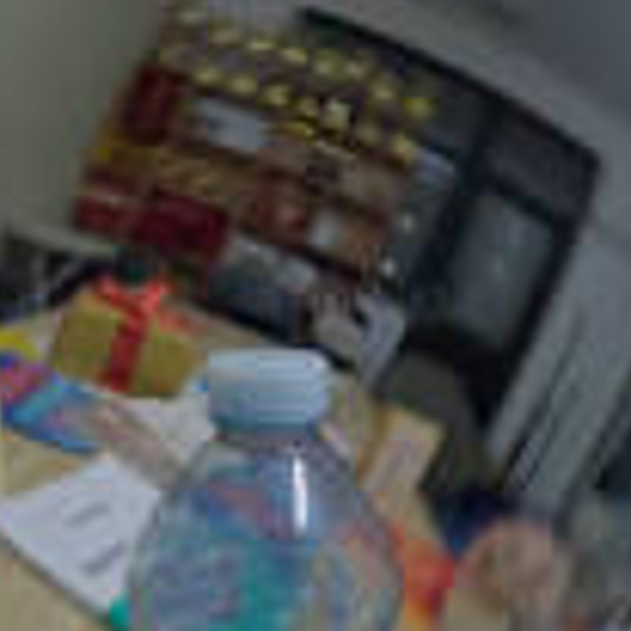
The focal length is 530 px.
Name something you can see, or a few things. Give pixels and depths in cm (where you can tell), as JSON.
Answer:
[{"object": "colourful box", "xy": [125, 340], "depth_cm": 71.3}, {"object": "clear plastic water bottle", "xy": [260, 615]}]

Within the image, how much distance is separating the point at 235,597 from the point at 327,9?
384.8cm

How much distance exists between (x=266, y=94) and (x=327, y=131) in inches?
17.21

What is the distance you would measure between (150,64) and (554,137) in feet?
9.05

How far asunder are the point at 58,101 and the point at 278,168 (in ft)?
4.45

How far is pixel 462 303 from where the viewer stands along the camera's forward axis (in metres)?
3.58

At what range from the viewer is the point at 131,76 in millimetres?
3060

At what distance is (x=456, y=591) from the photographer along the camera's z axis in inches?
20.17

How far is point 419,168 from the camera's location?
11.317 ft

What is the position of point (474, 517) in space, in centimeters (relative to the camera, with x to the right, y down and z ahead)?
(108.6, 128.2, 326.2)

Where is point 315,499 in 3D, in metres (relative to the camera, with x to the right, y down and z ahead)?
(0.000, 0.031, 0.089)

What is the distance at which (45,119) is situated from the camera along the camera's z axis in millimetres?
2367

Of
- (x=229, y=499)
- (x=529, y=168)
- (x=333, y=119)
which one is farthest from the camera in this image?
(x=529, y=168)

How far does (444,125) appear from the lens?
3414 millimetres

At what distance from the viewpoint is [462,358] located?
11.890ft

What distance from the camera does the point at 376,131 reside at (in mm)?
3188

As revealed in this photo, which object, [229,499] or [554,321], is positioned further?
[554,321]

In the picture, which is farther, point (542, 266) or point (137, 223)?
point (542, 266)
